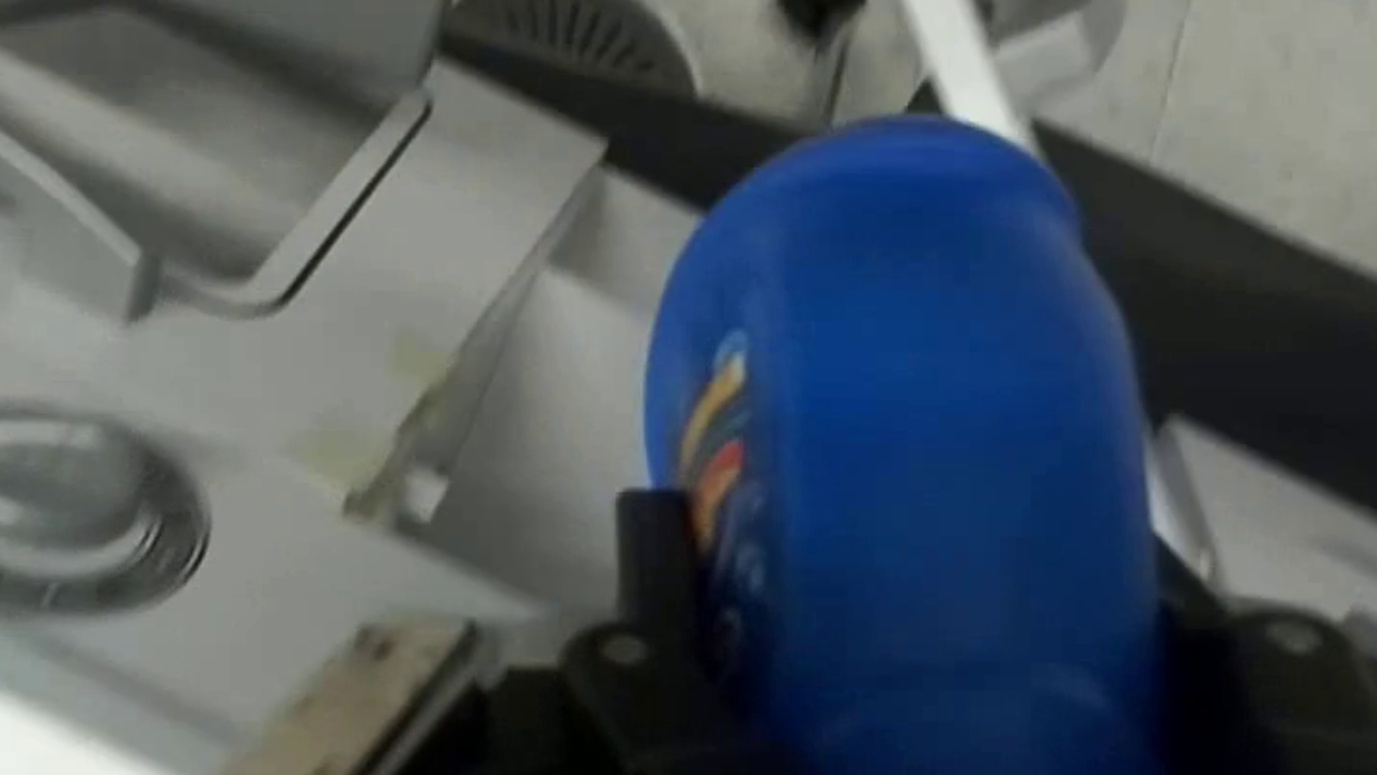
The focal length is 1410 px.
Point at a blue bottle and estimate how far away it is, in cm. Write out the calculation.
Location: (891, 368)
Edge pixels: (695, 518), (1144, 486)
Apparent span = sqrt((1144 - 695)^2 + (518 - 486)^2) = 450 px
True span ≈ 4.5 cm
Depth = focal length * true span / apparent span = 1410 * 4.5 / 450 = 14.1 cm
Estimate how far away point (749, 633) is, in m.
0.136
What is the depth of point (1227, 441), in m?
0.576
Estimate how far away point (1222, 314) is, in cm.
56.6
